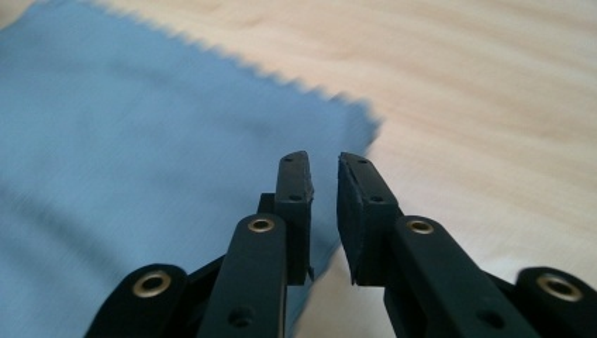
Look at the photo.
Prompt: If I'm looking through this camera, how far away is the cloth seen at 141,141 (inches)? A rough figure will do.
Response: Around 6 inches

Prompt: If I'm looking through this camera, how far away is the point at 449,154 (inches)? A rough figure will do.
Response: Around 6 inches

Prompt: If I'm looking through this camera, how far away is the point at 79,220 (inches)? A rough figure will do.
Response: Around 5 inches

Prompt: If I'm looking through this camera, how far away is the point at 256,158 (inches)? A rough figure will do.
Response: Around 6 inches

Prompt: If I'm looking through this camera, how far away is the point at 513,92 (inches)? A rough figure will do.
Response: Around 6 inches

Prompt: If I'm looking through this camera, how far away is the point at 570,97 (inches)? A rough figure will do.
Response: Around 6 inches

